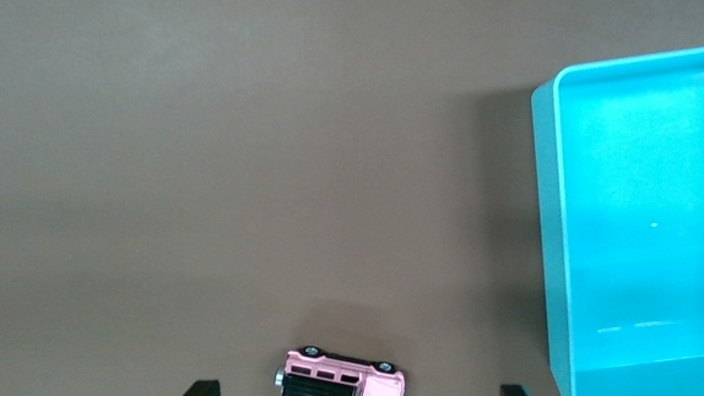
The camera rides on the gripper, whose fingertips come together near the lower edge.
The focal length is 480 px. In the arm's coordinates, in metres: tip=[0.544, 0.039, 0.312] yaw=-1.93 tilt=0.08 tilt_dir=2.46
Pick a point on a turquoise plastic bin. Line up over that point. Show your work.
Turquoise plastic bin: pixel (660, 146)
Spot straight below the gripper: (389, 220)
Error right in the picture ~ 0.263 m
Error up in the picture ~ 0.070 m
Picture right, in the arm's axes = (cos(yaw), sin(yaw)) = (cos(-1.93), sin(-1.93)) = (-0.352, -0.936)
Picture up, in the arm's axes = (-sin(yaw), cos(yaw)) = (0.936, -0.352)
Move = error right * picture right + error up * picture up = 0.263 * (-0.352, -0.936) + 0.070 * (0.936, -0.352) = (-0.027, -0.271) m
Goal = tip + move = (0.544, 0.039) + (-0.027, -0.271) = (0.517, -0.232) m
Length of the move = sqrt((-0.027)**2 + (-0.271)**2) = 0.272 m
Already lined up (within 0.02 m)? 0.272 >= 0.02, so no
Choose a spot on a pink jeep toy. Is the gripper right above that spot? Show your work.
Pink jeep toy: pixel (323, 384)
Spot straight below the gripper: (389, 220)
Error right in the picture ~ -0.066 m
Error up in the picture ~ -0.154 m
Picture right, in the arm's axes = (cos(yaw), sin(yaw)) = (cos(-1.93), sin(-1.93)) = (-0.352, -0.936)
Picture up, in the arm's axes = (-sin(yaw), cos(yaw)) = (0.936, -0.352)
Move = error right * picture right + error up * picture up = -0.066 * (-0.352, -0.936) + (-0.154) * (0.936, -0.352) = (-0.121, 0.116) m
Goal = tip + move = (0.544, 0.039) + (-0.121, 0.116) = (0.423, 0.155) m
Length of the move = sqrt((-0.121)**2 + 0.116**2) = 0.168 m
Lined up (within 0.02 m)? 0.168 >= 0.02, so no
